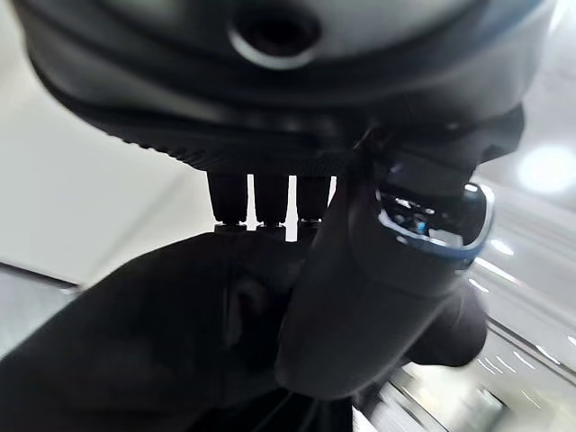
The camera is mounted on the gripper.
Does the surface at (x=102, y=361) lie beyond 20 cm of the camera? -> No
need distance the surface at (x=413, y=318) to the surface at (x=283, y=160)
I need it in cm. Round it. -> ~5 cm
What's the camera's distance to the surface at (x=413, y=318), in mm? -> ~64 mm
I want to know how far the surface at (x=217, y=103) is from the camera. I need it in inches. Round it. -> ~2 in
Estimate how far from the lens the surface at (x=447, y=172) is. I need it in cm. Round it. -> ~6 cm
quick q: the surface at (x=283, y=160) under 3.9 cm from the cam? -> No
